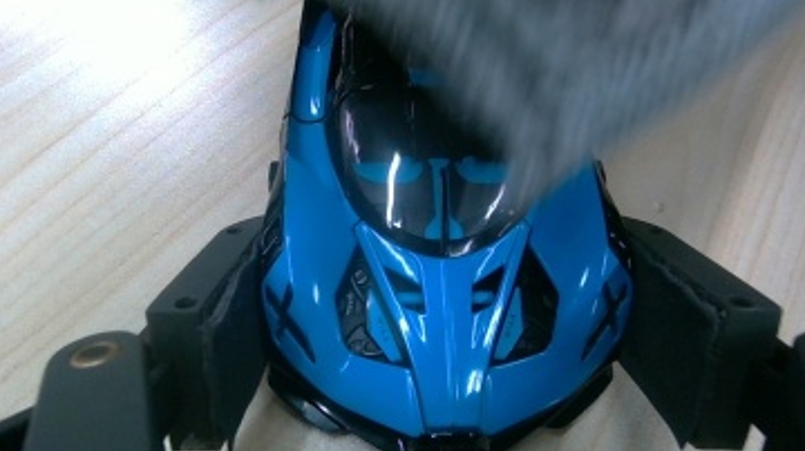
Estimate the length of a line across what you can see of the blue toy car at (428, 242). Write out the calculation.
Physical size ~ 6.1 cm
Edge pixels: (269, 210), (631, 284)
Size in pixels = sqrt((631 - 269)**2 + (284 - 210)**2) = 369 px
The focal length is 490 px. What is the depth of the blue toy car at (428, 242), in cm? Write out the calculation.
Depth = focal length * physical size / size in pixels = 490 * 6.1 / 369 = 8.1 cm
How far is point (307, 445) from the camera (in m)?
0.093
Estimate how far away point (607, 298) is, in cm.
7.6
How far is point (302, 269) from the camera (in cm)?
7.6
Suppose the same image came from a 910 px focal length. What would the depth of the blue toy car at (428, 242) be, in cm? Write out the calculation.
Depth = focal length * physical size / size in pixels = 910 * 6.1 / 369 = 15.0 cm
